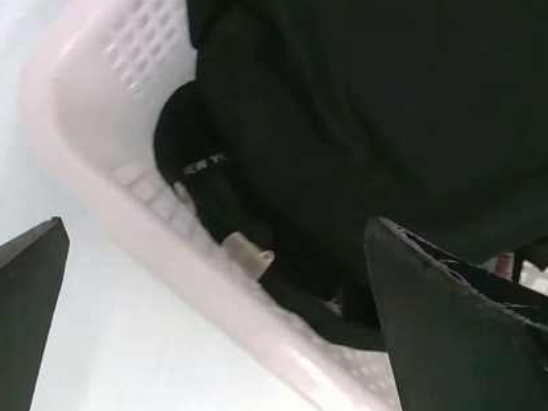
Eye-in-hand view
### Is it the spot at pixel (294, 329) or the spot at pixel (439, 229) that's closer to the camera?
The spot at pixel (294, 329).

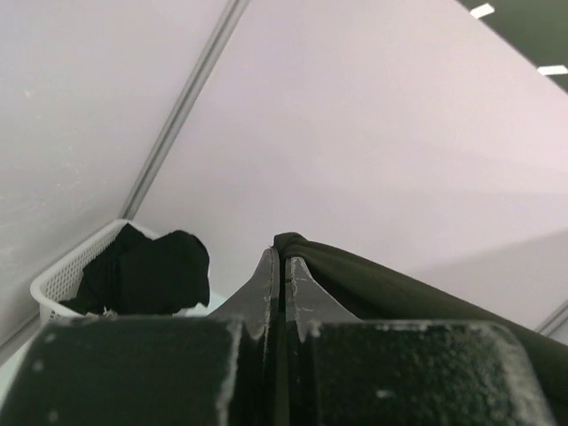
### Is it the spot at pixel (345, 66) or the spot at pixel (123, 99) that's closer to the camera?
The spot at pixel (123, 99).

